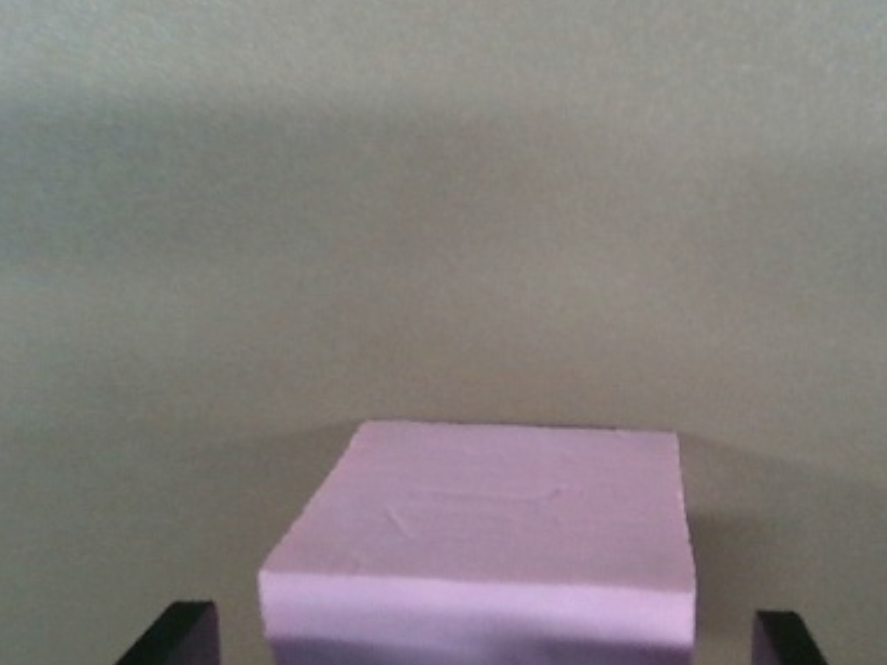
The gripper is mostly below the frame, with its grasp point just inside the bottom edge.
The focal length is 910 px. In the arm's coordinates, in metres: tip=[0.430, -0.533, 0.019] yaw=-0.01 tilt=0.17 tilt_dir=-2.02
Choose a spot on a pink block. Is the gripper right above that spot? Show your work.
Pink block: at (484, 654)
Going straight down, the gripper lands at: (487, 655)
Error right in the image ≈ 0.005 m
Error up in the image ≈ 0.022 m
Image right, in the arm's axes = (cos(yaw), sin(yaw)) = (cos(-0.01), sin(-0.01)) = (1.000, -0.010)
Image up, in the arm's axes = (-sin(yaw), cos(yaw)) = (0.010, 1.000)
Move = error right × image right + error up × image up = 0.005 × (1.000, -0.010) + 0.022 × (0.010, 1.000) = (0.005, 0.022) m
Goal = tip + move = (0.430, -0.533) + (0.005, 0.022) = (0.435, -0.511) m
Length of the move = √(0.005² + 0.022²) = 0.023 m
Lined up (within 0.02 m)? 0.023 ≥ 0.02, so no
